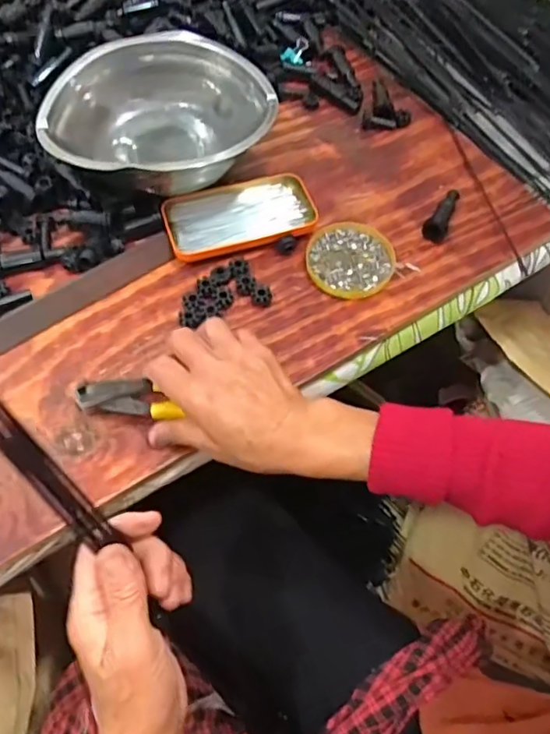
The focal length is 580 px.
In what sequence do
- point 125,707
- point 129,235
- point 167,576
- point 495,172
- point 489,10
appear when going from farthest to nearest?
1. point 489,10
2. point 495,172
3. point 129,235
4. point 167,576
5. point 125,707

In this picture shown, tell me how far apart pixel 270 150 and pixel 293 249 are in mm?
154

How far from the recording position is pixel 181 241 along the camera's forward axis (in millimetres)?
565

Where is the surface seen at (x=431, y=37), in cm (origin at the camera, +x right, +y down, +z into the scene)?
(20.4, -42.9, 75.4)

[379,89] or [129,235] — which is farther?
[379,89]

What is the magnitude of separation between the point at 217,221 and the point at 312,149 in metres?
0.153

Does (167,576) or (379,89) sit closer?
(167,576)

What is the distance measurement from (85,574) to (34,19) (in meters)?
0.672

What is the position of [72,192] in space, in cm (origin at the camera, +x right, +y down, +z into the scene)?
(-19.9, -17.2, 57.1)

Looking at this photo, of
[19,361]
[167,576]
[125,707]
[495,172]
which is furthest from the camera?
[495,172]

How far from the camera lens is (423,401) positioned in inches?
46.68

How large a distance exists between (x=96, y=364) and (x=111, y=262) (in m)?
0.110

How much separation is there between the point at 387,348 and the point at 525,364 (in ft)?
0.955

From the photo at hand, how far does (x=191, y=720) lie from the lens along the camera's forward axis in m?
0.536

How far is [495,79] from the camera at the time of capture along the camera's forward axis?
27.99 inches

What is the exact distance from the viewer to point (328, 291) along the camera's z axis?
0.541 metres

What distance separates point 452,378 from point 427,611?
0.431 metres

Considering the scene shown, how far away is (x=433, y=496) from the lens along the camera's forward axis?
0.356 m

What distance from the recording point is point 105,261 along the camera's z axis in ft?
1.808

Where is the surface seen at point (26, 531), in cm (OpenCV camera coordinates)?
(-18.2, 12.0, 42.4)

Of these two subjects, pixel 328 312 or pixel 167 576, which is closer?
pixel 167 576

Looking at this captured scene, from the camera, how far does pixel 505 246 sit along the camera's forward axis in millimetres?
580

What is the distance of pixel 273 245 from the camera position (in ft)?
1.860
